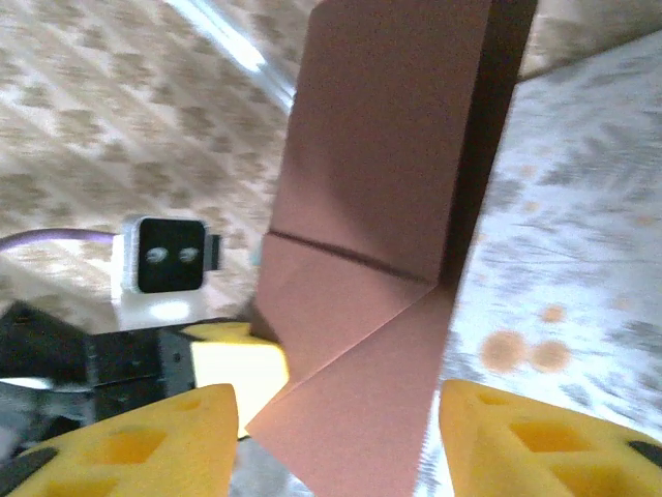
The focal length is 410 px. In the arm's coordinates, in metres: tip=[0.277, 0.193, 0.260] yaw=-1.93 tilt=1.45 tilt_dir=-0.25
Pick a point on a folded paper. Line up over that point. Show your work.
Folded paper: at (383, 259)
Where the gripper would land: below the picture
Error right in the picture ≈ 0.015 m
Error up in the picture ≈ 0.048 m
Picture right, in the arm's axes = (cos(yaw), sin(yaw)) = (cos(-1.93), sin(-1.93)) = (-0.352, -0.936)
Picture up, in the arm's axes = (-sin(yaw), cos(yaw)) = (0.936, -0.352)
Move = error right × picture right + error up × picture up = 0.015 × (-0.352, -0.936) + 0.048 × (0.936, -0.352) = (0.040, -0.031) m
Target = tip + move = (0.277, 0.193) + (0.040, -0.031) = (0.317, 0.162) m
Length of the move = √(0.040² + (-0.031)²) = 0.051 m
Already lined up (within 0.02 m)? 0.051 ≥ 0.02, so no
